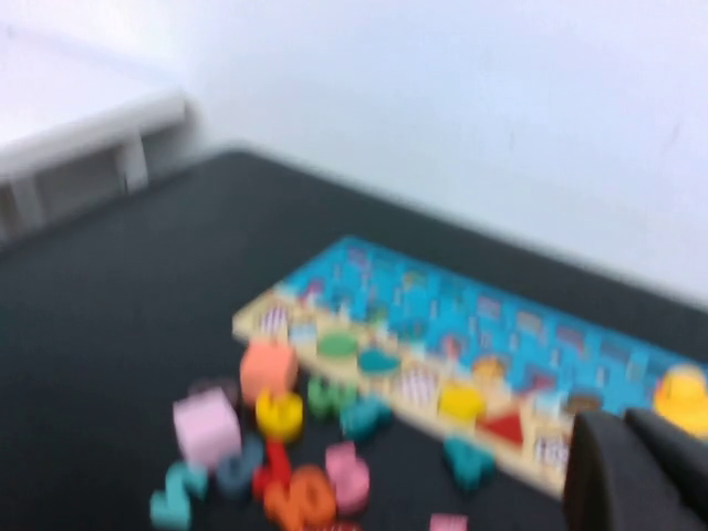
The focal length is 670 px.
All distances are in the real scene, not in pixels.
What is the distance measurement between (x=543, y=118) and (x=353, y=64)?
20.8cm

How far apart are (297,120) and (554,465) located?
0.49m

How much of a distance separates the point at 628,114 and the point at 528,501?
0.31m

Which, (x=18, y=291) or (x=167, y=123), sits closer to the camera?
(x=18, y=291)

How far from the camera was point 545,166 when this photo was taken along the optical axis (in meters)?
0.58

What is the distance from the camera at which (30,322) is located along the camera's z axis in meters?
0.53

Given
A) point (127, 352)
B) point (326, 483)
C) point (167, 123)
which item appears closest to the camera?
point (326, 483)

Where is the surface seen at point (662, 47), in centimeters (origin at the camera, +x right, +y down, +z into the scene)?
(22.9, -16.4, 48.7)

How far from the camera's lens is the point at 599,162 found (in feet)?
1.81

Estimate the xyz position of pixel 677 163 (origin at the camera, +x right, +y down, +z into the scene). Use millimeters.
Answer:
(253, -84, 513)

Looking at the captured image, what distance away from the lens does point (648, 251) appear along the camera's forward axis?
0.56 metres

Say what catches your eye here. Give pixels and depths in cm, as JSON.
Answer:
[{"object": "duck", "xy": [684, 396], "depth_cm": 42.1}, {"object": "board", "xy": [443, 300], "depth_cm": 54.5}]

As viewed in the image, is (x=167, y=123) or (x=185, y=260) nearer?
(x=185, y=260)

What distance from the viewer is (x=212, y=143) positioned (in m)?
0.88

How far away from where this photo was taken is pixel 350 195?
68.9cm

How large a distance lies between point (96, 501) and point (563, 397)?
307 millimetres

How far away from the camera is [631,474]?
8.9cm

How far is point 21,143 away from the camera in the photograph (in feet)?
2.59
